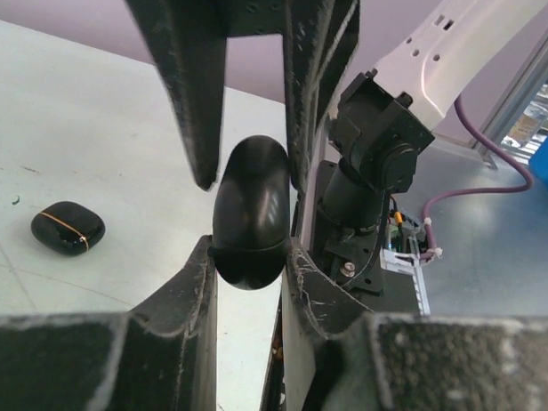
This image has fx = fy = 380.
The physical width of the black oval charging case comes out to 5 centimeters.
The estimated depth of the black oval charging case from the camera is 31 centimeters.
